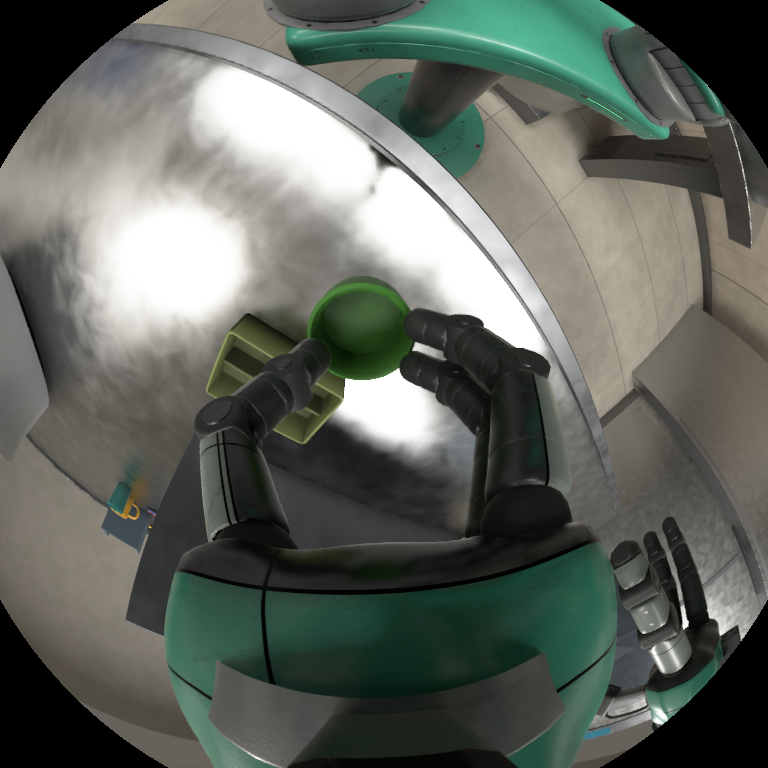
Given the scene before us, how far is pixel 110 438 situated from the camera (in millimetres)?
355

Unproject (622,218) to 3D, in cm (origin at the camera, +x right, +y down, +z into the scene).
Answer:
(131.9, -91.5, 83.0)

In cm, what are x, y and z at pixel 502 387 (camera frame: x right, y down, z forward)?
(3.3, 0.1, 6.9)

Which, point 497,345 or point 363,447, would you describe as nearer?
point 497,345

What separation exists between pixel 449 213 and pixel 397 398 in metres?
0.21

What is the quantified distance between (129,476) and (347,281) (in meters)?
0.80

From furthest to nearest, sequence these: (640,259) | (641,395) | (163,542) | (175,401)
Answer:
1. (641,395)
2. (640,259)
3. (175,401)
4. (163,542)

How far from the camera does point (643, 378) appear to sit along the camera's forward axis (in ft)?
4.51

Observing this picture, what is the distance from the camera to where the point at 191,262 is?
7.84 inches

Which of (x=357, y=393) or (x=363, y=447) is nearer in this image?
(x=357, y=393)

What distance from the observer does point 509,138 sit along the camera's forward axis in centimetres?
68.7

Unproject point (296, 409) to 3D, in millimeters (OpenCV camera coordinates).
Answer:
(-36, 11, 106)

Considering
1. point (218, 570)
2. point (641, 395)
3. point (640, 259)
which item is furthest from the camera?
point (641, 395)

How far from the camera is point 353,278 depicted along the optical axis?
4.90 inches

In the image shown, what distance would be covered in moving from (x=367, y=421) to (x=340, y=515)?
0.663ft

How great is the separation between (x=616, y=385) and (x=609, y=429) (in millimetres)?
387

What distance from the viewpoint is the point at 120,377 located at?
0.27 meters

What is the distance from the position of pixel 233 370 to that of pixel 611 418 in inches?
101.27

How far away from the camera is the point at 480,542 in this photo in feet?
0.12

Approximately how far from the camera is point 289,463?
1.272ft

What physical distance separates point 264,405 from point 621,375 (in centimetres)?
238.1

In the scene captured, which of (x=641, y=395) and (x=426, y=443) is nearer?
(x=426, y=443)

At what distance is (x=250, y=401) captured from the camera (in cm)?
8.5
